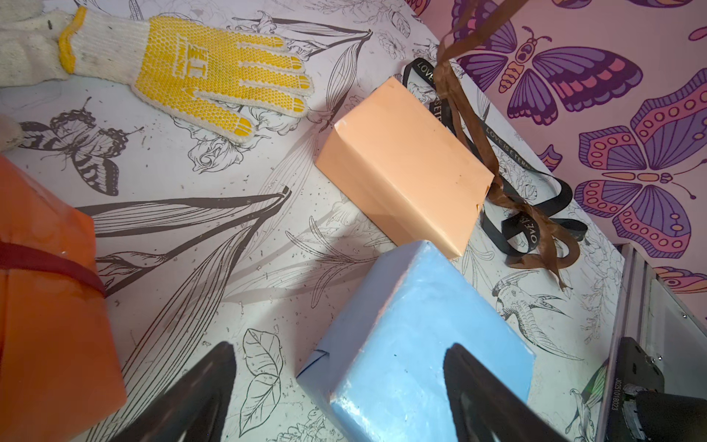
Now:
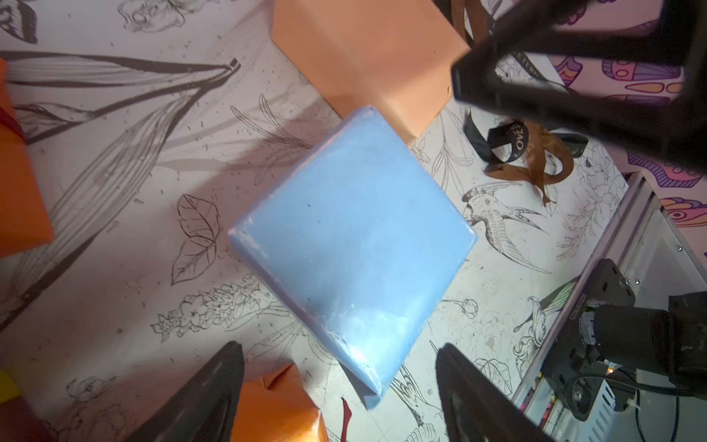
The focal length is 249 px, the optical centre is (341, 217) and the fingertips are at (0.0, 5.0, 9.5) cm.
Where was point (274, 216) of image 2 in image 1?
[370, 374]
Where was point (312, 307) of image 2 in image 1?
out of view
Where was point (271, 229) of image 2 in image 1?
[368, 389]
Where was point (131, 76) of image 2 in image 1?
[199, 214]
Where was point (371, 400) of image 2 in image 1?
out of view
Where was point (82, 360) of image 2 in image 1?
out of view
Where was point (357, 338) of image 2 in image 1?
out of view
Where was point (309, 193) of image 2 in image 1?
[396, 343]
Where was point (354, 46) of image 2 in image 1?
[398, 180]
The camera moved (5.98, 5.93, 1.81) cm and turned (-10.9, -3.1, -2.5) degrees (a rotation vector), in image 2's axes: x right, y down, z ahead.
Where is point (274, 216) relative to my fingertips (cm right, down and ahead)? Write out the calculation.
Same point in image 1: (370, 374)
Lens distortion: small
With the camera's turn undone = (370, 374) rotated by (10.9, 3.1, 2.5) degrees = (375, 316)
Shift in x = 375 - 274 = 101 px
Pixels from centre = 375 - 341 = 34 px
Depth = (focal length × move right - pixels from centre × move ahead) / shift = (249 × 5.98 - 34 × 1.81) / 101 = (1489.02 - 61.54) / 101 = 1427.48 / 101 = 14.1 cm
Right of the camera = (x - centre x) × depth / focal length = (274 - 341) × 14.1 / 249 = -3.8 cm
Down from the camera = (y - centre y) × depth / focal length = (216 - 217) × 14.1 / 249 = -0.1 cm
Offset = (right, down, depth) - fingertips = (-3.8, -0.1, 14.1) - (0.0, 5.0, 9.5) = (-3.8, -5.1, 4.6) cm
Would closing now pinch that exact spot? no
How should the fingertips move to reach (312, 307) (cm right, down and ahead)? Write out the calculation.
Same point in image 1: out of view, so can't triangulate
Estimated depth ≈ 14.2 cm
Right of the camera ≈ -1.7 cm
Down from the camera ≈ 4.9 cm
Offset = (right, down, depth) - fingertips = (-1.7, 4.9, 14.2) - (0.0, 5.0, 9.5) = (-1.7, -0.1, 4.7) cm
Would closing now pinch that exact spot? no
